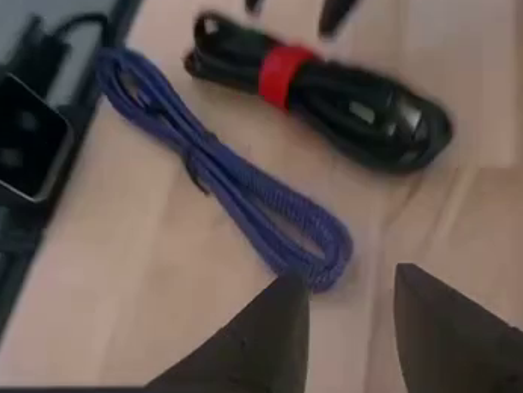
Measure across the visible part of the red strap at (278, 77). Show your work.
True span ~ 2.4 cm
Edges: (267, 99), (296, 46)
Span in the image = sqrt((296 - 267)**2 + (99 - 46)**2) = 60 px
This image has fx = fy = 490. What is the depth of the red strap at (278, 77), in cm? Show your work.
Distance from the camera = focal length * true span / span in the image = 490 * 2.4 / 60 = 19.6 cm
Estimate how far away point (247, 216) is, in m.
0.193
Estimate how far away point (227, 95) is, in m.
0.227
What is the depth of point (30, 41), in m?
0.225
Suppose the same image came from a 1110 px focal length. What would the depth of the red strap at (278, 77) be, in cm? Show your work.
Distance from the camera = focal length * true span / span in the image = 1110 * 2.4 / 60 = 44.4 cm
